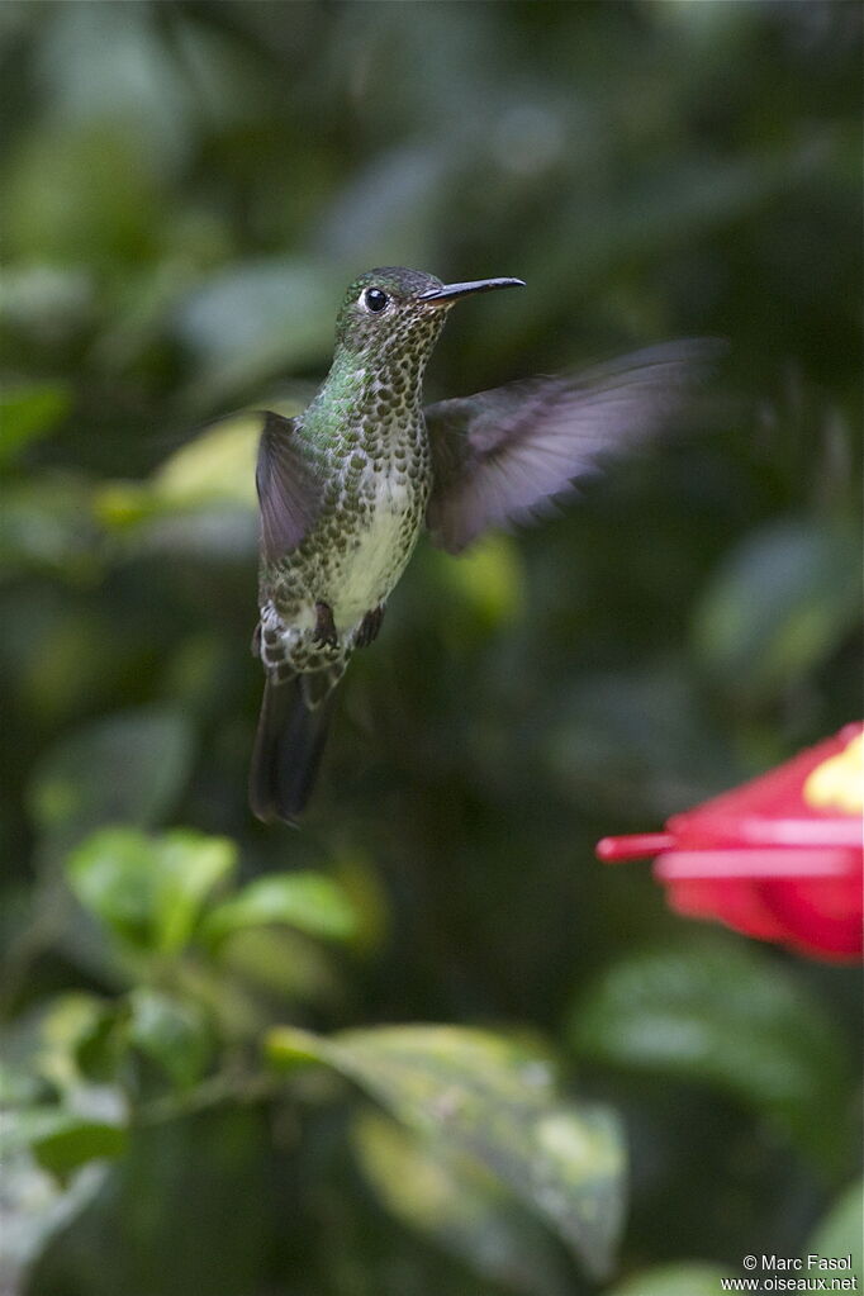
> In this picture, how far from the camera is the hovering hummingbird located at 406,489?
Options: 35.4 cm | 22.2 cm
35.4 cm
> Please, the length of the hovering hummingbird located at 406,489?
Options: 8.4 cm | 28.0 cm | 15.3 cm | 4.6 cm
8.4 cm
